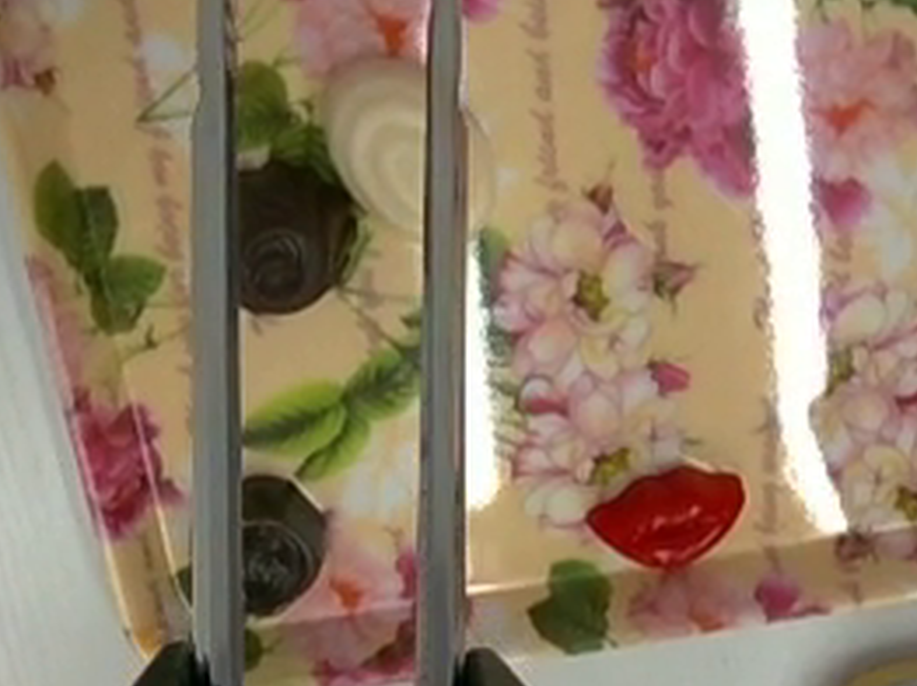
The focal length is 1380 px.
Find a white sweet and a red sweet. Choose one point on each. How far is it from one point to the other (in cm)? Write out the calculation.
White sweet: at (376, 113), depth ≈ 24.8 cm
Red sweet: at (666, 512), depth ≈ 29.0 cm
Gap across the image ≈ 9.5 cm
Depth gap = 29.0 - 24.8 = 4.2 cm
Distance = √(gap across the image² + depth gap²) = √(9.5² + 4.2²) = 10.4 cm
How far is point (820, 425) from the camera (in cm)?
29.2
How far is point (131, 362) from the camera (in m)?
0.28
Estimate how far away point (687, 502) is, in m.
0.29
